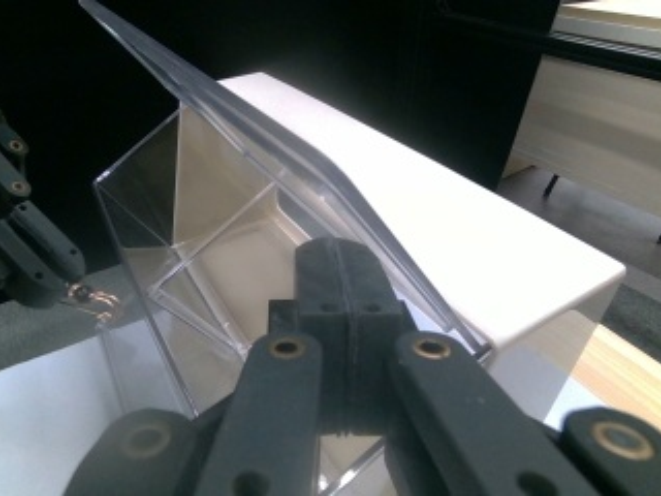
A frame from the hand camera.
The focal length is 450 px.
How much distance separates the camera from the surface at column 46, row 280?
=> 0.167 metres
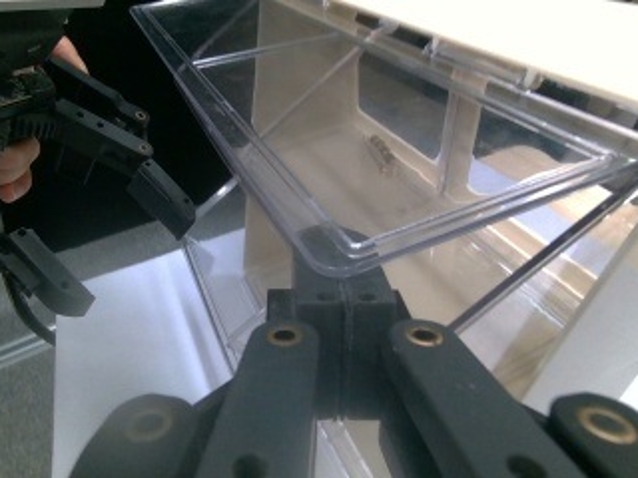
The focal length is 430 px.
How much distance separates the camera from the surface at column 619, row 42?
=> 0.137 metres
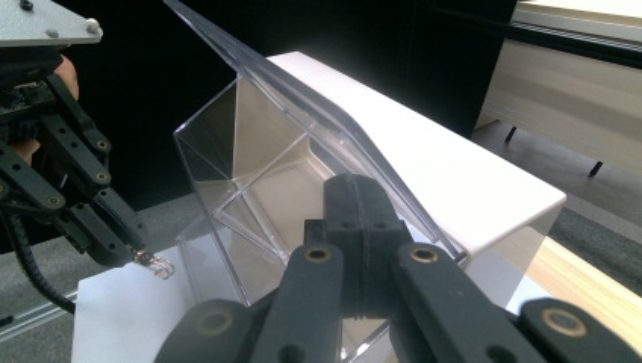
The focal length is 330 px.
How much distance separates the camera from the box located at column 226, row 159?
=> 0.350 metres
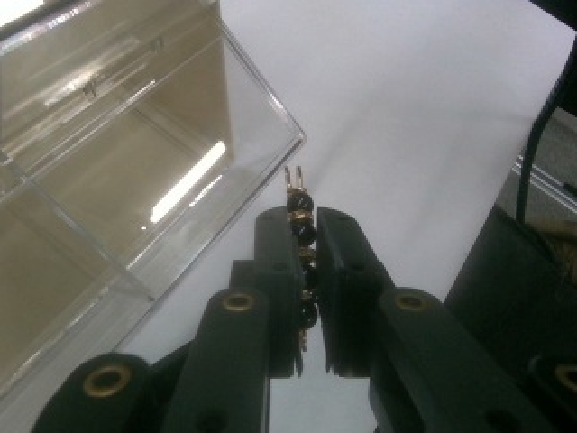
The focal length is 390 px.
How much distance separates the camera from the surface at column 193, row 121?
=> 0.305 metres
